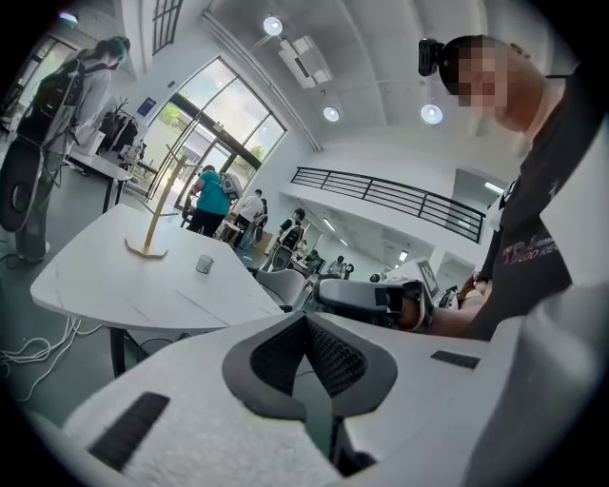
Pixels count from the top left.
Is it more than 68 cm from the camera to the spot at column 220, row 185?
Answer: Yep
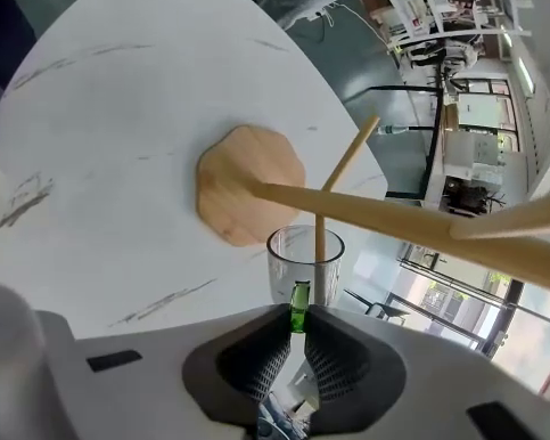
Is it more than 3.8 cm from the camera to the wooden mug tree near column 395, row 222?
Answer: Yep
